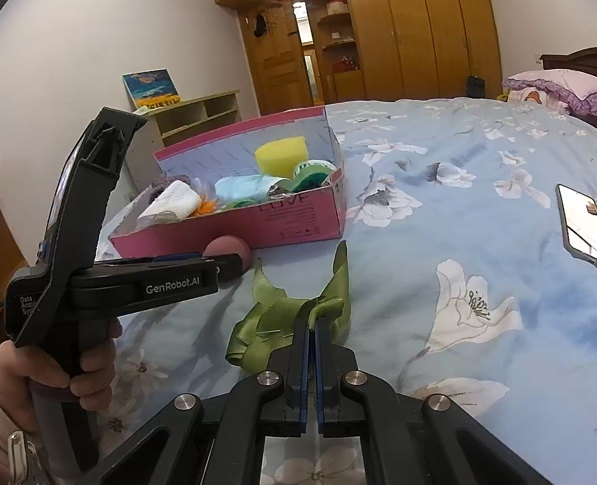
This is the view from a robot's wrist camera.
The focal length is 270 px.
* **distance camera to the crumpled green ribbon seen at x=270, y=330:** 13.8 cm
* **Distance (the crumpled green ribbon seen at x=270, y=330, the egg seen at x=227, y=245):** 10.4 cm
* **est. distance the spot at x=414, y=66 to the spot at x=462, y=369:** 304.8 cm
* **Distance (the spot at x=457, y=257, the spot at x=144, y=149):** 166.1 cm
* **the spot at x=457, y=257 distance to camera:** 16.7 cm
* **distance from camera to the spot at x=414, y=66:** 217.2 cm
